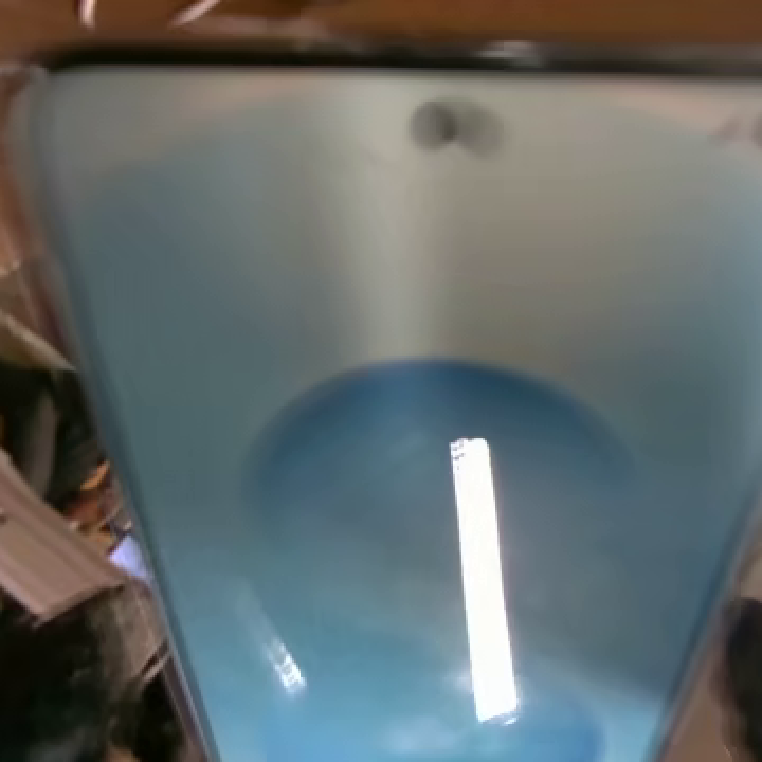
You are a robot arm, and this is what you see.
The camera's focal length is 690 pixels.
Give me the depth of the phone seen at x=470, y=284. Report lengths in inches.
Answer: 2.8 inches or so.
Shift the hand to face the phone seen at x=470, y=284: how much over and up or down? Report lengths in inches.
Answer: Move 0.2 inches right and 2.0 inches up to align with the phone seen at x=470, y=284.
